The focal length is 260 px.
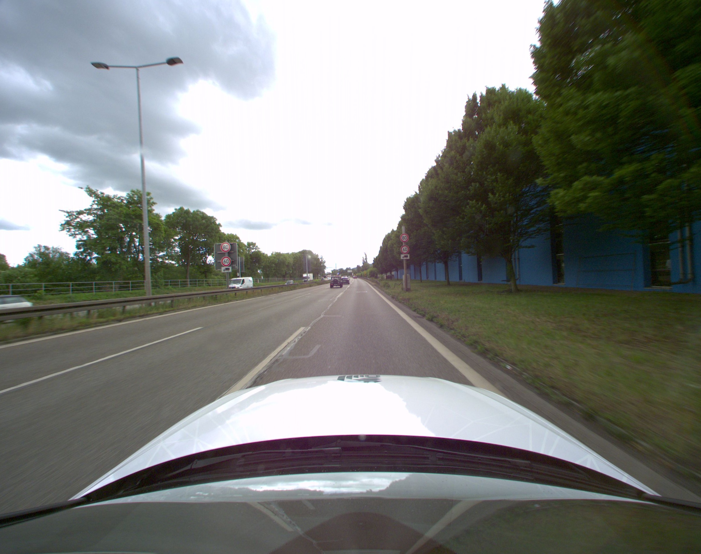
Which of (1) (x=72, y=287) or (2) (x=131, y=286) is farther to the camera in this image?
(2) (x=131, y=286)

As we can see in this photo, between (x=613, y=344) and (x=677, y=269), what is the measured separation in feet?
43.2

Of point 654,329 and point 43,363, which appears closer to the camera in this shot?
point 43,363

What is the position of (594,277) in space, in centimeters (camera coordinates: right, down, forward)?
(1545, 11, 1695)

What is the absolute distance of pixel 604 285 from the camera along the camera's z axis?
16.3 meters

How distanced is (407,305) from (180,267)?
49.8 m

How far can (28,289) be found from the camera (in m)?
24.3

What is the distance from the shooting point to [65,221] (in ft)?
99.9

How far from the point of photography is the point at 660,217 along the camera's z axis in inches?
244

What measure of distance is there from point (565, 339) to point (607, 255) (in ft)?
50.9

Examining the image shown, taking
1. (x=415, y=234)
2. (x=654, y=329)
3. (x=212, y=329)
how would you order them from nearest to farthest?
(x=654, y=329), (x=212, y=329), (x=415, y=234)

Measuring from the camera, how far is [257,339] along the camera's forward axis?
651 centimetres

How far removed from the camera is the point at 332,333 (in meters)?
7.21

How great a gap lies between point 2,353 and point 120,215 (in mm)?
33341

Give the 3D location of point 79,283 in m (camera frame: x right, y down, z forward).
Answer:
(-32.84, 0.89, 31.25)

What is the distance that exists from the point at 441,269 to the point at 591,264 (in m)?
31.5

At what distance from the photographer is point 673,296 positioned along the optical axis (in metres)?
11.1

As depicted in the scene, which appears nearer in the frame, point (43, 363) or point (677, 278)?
point (43, 363)

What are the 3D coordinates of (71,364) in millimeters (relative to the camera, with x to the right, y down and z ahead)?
(-5180, 1602, 4782)

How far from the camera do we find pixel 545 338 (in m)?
5.30

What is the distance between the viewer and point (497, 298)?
12901 millimetres

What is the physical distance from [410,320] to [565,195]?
5.41 metres

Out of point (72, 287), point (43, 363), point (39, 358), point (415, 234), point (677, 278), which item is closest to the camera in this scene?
point (43, 363)
